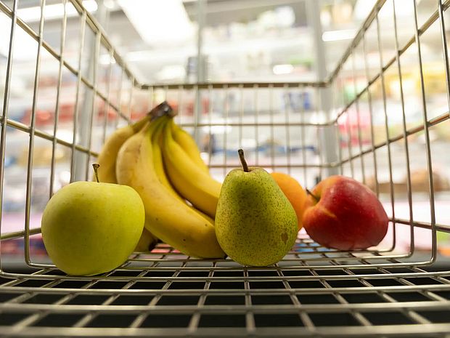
Is the green pear near (254, 217) small enough across to fit a 10 centimetres opening?
=> yep
What's your best estimate of how long the green pear near (254, 217) is?
=> approx. 8.7 centimetres
How about the red apple near (345, 214), does it exceed 4 centimetres across?
=> yep
I'm curious how wide the green apple near (92, 227) is.
=> approx. 7.2 centimetres
